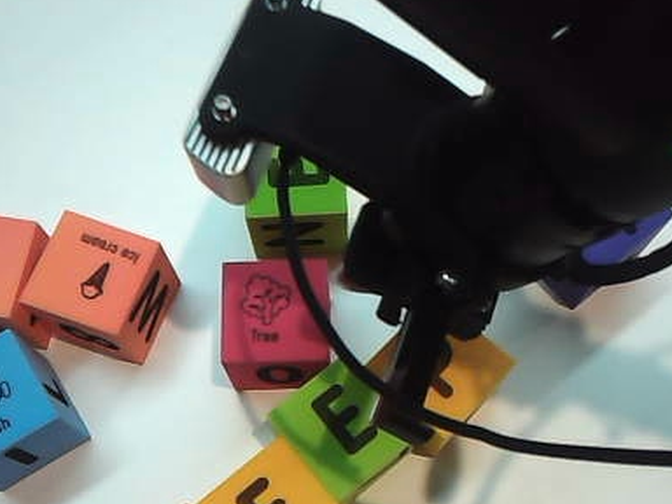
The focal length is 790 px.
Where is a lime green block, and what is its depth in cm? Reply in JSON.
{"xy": [324, 417], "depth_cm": 35.6}
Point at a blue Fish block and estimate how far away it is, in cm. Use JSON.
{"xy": [2, 417], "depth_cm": 35.7}
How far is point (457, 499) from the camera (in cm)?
39.6
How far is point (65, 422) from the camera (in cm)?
36.7
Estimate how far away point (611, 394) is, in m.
0.411
